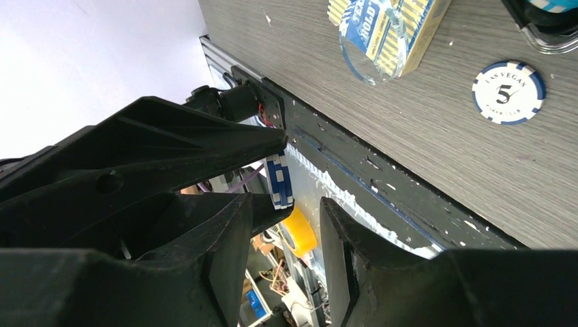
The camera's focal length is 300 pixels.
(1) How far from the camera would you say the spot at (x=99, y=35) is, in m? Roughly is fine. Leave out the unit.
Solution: 0.62
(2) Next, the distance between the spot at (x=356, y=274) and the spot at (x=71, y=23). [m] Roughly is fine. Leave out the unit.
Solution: 0.76
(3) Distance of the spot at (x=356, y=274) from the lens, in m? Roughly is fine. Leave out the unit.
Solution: 0.06
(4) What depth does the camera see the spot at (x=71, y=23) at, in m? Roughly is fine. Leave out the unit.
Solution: 0.59
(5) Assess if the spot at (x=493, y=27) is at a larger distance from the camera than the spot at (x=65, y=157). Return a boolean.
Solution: true
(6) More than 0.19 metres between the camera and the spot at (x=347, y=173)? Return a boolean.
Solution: true
